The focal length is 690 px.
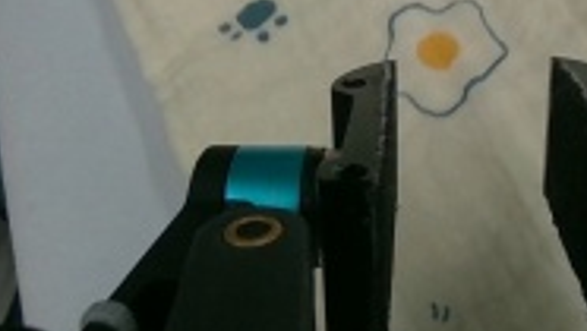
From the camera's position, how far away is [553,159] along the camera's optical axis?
9.6 centimetres

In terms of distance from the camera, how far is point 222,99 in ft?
0.561

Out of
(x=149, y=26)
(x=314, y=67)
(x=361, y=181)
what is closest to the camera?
(x=361, y=181)

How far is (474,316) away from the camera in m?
0.128

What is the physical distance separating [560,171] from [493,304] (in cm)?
4.3

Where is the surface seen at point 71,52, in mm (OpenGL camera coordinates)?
(-60, 32, -198)

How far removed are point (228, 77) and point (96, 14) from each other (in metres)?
0.053

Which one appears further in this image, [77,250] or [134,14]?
[134,14]

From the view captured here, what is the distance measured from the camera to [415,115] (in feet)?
0.492

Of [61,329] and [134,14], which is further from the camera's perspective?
[134,14]

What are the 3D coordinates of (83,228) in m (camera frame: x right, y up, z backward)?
(-0.047, -0.014, -0.170)

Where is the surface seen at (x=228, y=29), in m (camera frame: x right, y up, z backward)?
(-0.016, 0.035, -0.180)

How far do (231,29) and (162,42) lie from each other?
20mm

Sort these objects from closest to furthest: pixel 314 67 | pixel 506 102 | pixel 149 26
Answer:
pixel 506 102, pixel 314 67, pixel 149 26

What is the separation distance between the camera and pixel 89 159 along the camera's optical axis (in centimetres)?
17.9

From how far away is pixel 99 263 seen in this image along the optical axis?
165mm

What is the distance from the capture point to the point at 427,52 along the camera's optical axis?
0.155m

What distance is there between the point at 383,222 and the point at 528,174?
69 millimetres

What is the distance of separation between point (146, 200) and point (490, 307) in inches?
3.25

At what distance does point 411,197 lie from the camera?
142mm

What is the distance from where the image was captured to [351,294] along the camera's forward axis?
75 millimetres

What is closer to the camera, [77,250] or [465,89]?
[465,89]

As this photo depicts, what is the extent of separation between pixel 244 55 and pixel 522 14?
6.9 centimetres
